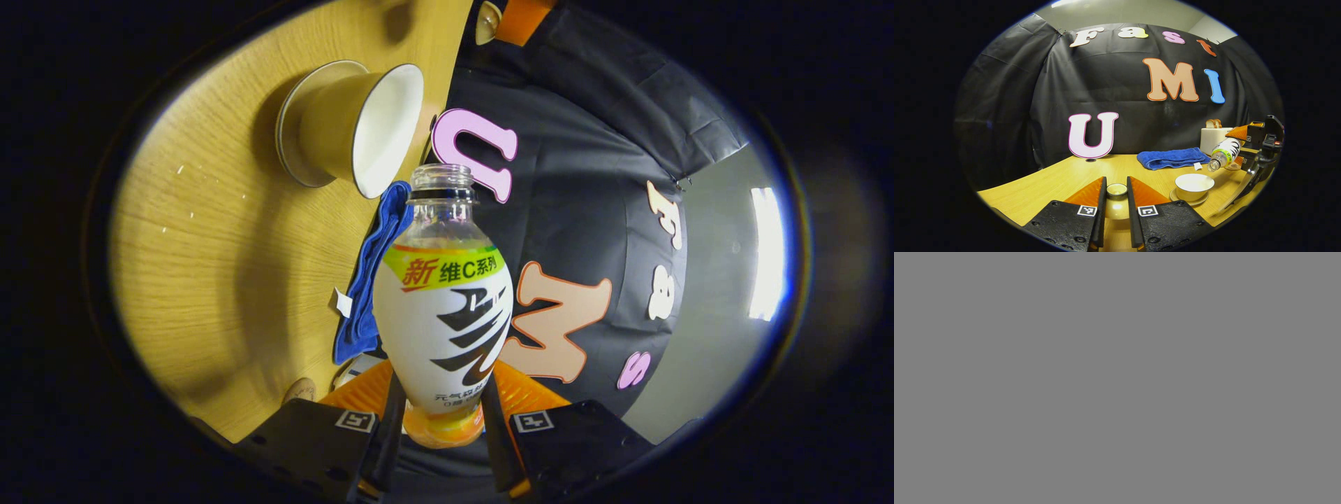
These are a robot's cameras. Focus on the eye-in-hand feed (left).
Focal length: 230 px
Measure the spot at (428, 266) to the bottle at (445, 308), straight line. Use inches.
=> 0.7 inches
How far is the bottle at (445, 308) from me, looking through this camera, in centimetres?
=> 7.7 centimetres
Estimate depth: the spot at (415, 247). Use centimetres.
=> 8.4 centimetres
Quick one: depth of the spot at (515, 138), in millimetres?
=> 698 millimetres
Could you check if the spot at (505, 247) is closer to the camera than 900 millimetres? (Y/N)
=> Y
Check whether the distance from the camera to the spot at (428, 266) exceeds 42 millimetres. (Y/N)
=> Y
